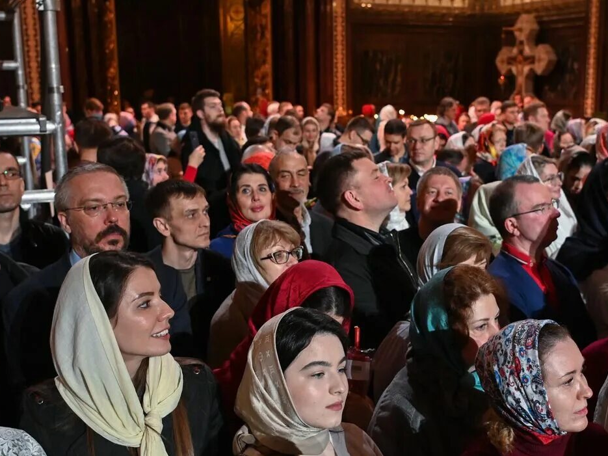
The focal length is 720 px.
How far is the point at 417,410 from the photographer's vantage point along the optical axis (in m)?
2.49

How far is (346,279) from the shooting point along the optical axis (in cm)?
362

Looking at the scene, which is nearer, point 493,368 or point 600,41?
point 493,368

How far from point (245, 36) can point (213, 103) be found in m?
11.8

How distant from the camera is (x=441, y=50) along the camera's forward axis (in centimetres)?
1798

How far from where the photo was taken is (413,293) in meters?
3.74

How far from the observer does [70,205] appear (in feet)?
11.5

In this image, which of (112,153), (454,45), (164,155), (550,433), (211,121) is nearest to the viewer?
(550,433)

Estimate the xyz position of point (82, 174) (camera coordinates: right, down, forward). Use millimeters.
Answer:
(-1041, -256, 3507)

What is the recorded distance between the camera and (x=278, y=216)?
5042 mm

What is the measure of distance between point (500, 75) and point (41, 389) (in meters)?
17.2

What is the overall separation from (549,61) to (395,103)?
3.86m

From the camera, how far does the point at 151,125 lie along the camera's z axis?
424 inches

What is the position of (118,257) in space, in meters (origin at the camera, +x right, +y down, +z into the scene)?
(-0.60, 0.09, 2.41)

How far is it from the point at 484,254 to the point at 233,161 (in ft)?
14.4

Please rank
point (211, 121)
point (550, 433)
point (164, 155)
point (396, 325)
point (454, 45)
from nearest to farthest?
point (550, 433)
point (396, 325)
point (211, 121)
point (164, 155)
point (454, 45)

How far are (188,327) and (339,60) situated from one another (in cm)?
1435

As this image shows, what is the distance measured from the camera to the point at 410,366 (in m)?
2.56

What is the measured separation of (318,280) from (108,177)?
1308mm

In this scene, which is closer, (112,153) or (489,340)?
(489,340)

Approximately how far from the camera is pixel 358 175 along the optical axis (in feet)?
12.6

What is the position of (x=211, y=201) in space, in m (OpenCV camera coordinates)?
(-0.69, -0.21, 5.54)

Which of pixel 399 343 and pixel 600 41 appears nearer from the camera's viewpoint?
pixel 399 343
